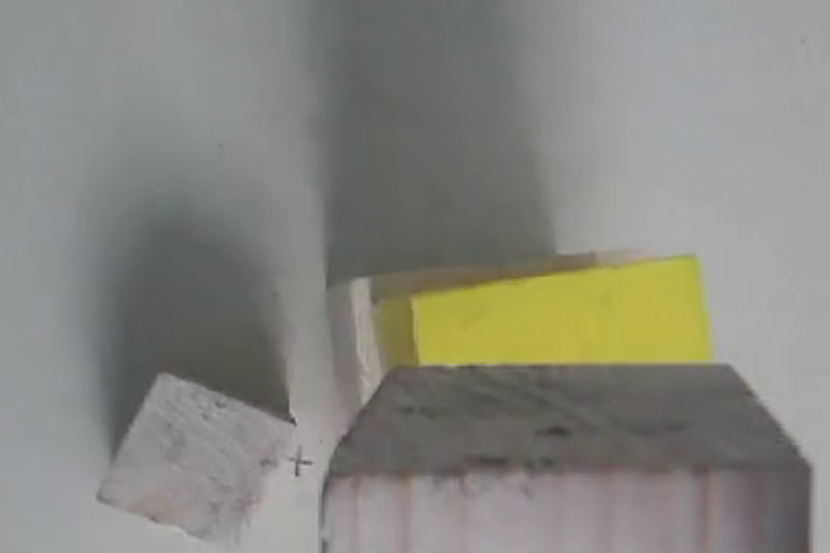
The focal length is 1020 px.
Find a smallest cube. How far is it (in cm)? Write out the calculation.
Position in the image: (196, 456)
Opposite edges: (127, 434), (263, 486)
Apparent span = √((263 - 127)² + (486 - 434)²) = 146 px
Real span ≈ 3.8 cm
Distance from the camera = focal length · real span / apparent span = 1020 · 3.8 / 146 = 26.5 cm
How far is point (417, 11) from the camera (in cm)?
33.3
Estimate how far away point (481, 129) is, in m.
0.339
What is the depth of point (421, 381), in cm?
12.7
